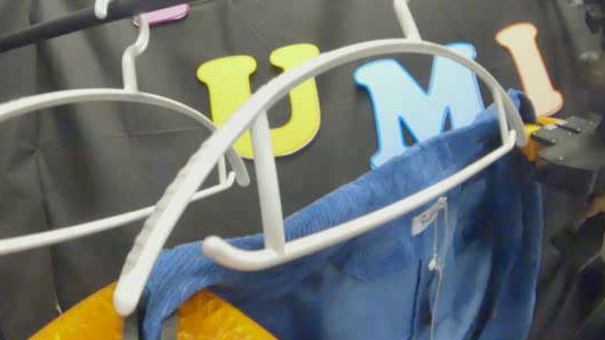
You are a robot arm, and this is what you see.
Which is farther out, the point at column 406, row 222 or the point at column 221, row 111? -> The point at column 221, row 111
Estimate depth: the point at column 120, row 258. I need it in cm. -> 90.0cm
The point at column 213, row 324 vs the point at column 233, row 205, which is nearer the lens? -> The point at column 213, row 324
Tell me the distance from the camera to the point at column 3, row 294. I need it in cm. -> 71.8cm
Please tell me the depth of the point at column 204, row 45 as seen from the camera. I need it in cm. -> 91.7cm
How far is the point at column 406, row 222 located from the point at column 3, row 294 in cm? -> 105.3cm
